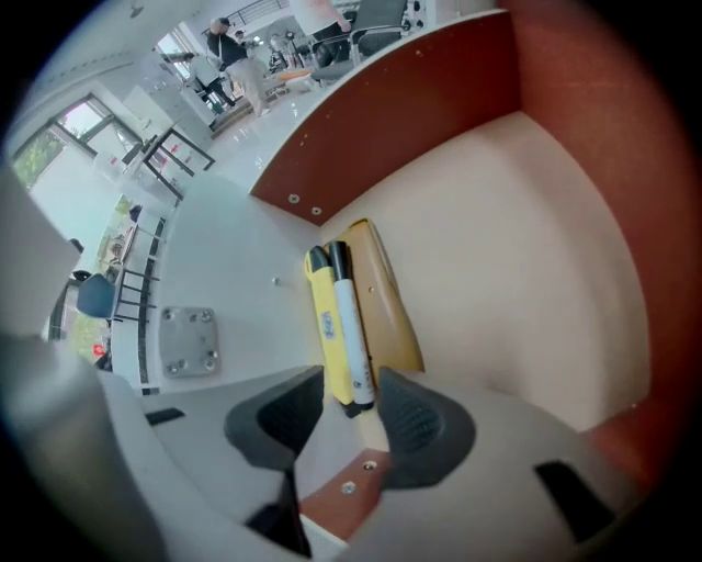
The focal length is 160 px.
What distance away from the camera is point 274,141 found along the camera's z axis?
1.179 meters

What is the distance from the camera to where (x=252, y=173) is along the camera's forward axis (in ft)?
3.541

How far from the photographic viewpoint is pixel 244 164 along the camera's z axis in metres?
1.191

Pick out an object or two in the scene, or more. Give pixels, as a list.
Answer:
- white marker (349, 329)
- open drawer (516, 253)
- yellow marker (326, 329)
